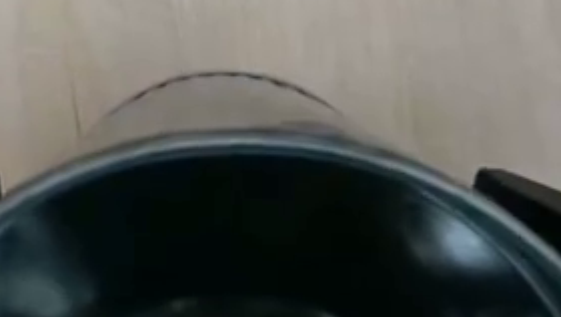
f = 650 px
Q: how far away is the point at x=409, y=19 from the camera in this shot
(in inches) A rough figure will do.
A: 6
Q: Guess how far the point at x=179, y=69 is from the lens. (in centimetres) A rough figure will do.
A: 15
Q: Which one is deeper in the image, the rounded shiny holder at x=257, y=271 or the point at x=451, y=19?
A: point at x=451, y=19
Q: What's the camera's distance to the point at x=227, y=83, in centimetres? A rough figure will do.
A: 15
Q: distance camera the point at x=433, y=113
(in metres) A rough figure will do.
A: 0.16
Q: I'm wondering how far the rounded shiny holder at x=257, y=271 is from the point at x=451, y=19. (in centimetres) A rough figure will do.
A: 9
